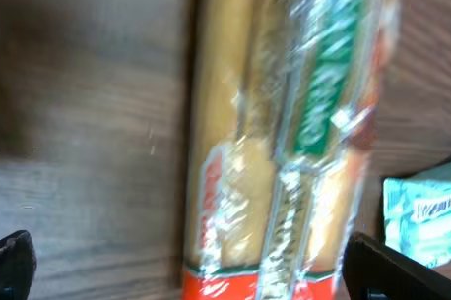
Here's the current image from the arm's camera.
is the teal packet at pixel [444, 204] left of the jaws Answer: nope
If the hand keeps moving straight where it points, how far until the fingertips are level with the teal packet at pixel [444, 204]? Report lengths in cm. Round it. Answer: approximately 10 cm
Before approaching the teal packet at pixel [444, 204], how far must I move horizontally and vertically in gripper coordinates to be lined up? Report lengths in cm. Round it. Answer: right by 17 cm and down by 6 cm
